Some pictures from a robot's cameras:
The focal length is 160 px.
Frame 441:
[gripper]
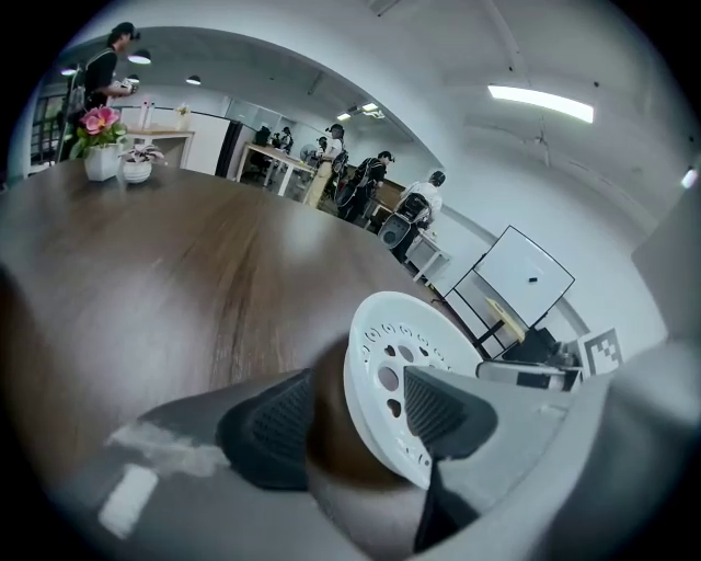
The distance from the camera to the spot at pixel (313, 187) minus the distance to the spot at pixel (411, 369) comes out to 2.33 meters.
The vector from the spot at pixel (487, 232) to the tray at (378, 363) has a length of 3.07 meters.
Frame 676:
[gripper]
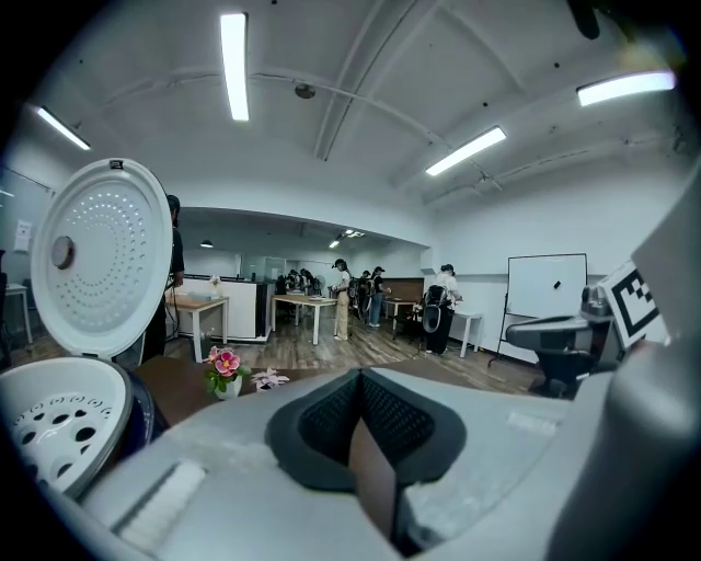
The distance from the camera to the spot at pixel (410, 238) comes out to 3.40 meters.
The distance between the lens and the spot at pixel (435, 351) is 2.52 meters.
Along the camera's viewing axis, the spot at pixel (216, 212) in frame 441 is 0.21 meters out.
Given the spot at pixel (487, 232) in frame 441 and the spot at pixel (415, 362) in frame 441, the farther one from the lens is the spot at pixel (487, 232) in frame 441.
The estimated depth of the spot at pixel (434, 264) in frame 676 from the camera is 3.57 meters.
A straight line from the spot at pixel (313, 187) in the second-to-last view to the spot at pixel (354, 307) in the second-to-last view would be 2.82 meters long.
